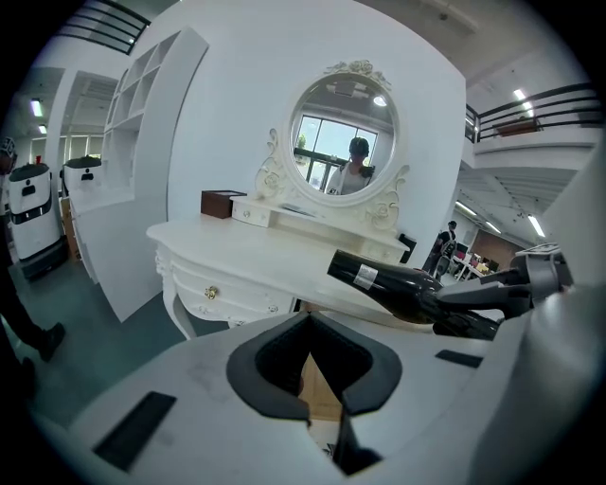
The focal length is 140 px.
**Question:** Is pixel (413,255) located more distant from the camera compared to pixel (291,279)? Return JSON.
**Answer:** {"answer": true}

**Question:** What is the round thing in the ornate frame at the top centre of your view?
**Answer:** A mirror

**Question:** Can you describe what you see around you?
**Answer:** I'm in front of an ornate white vanity table with a round mirror, and a glossy black object is held near its front edge. White shelving stands to the left, with white robot-like machines beyond it. People are visible at both sides of a large indoor space with railings overhead.

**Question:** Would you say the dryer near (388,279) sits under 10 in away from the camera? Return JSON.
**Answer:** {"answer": true}

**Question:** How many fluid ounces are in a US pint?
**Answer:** 16 fluid ounces

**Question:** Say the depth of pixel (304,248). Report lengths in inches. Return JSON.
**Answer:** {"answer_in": 18.5}

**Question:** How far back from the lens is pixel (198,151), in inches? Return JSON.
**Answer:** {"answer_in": 24.2}

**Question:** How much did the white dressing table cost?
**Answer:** I can't tell its price from the photo.

